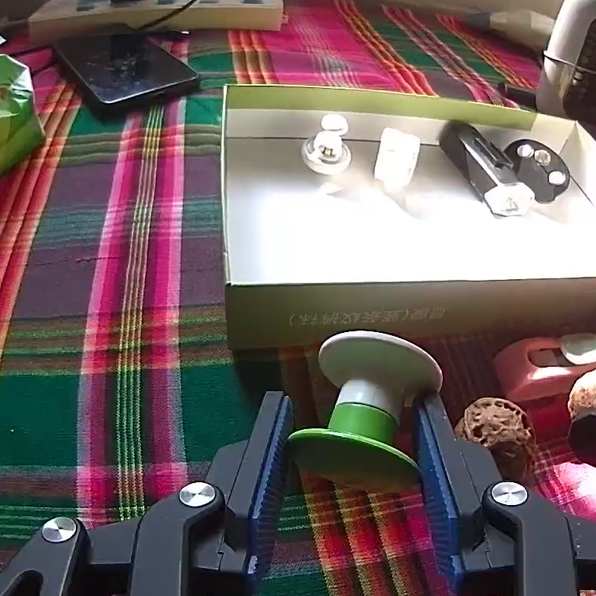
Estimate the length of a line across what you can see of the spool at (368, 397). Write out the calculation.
Real span: about 3.9 cm
Edges: (347, 487), (384, 333)
Span in the image = sqrt((384 - 347)^2 + (487 - 333)^2) = 158 px
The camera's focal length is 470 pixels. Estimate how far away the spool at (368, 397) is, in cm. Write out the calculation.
Distance from the camera = focal length * real span / span in the image = 470 * 3.9 / 158 = 11.6 cm
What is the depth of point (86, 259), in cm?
18.4
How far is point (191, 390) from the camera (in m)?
0.157
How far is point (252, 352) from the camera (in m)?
0.171
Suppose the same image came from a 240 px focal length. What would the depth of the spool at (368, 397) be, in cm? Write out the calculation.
Distance from the camera = focal length * real span / span in the image = 240 * 3.9 / 158 = 5.9 cm
